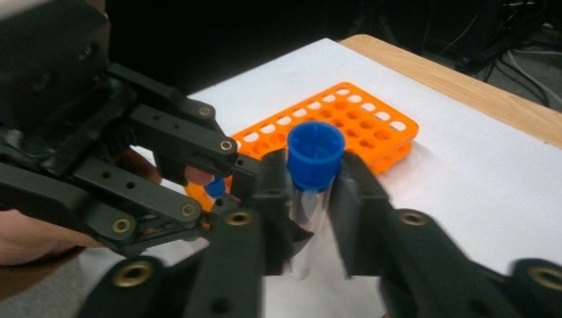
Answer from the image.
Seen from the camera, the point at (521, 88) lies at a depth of 1.37 m.
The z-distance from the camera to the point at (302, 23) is 1.28 m.
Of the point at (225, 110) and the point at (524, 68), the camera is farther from the point at (524, 68).
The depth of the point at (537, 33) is 1.63 m.
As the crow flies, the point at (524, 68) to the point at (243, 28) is 1.44 m.
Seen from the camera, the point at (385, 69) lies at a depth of 0.47 m.
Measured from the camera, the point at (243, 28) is 1.10 m away.
